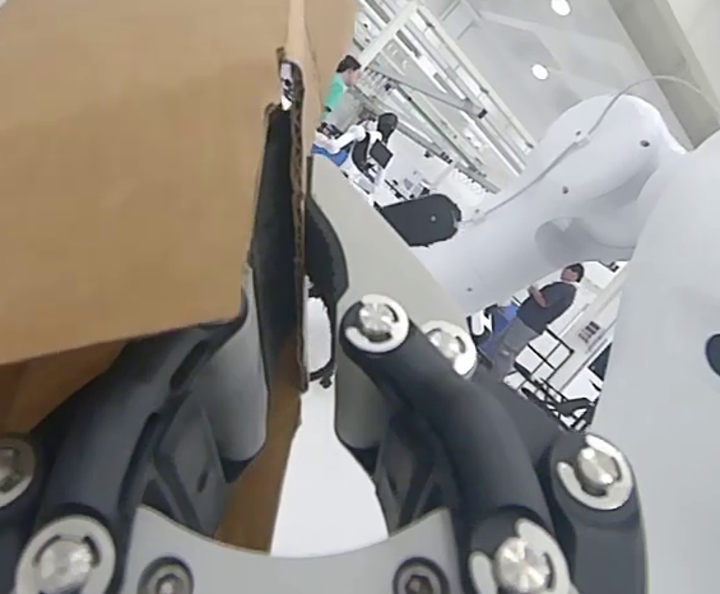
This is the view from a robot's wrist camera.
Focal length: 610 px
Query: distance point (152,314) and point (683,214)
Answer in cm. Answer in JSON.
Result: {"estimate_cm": 41.9}
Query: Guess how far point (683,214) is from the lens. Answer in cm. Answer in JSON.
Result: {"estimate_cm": 42.0}
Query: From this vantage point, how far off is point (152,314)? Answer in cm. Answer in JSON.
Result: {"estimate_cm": 8.3}
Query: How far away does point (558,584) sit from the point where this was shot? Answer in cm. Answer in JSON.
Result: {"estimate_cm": 8.0}
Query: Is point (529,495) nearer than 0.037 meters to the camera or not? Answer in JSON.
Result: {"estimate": false}
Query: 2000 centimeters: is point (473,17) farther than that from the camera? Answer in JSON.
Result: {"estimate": false}
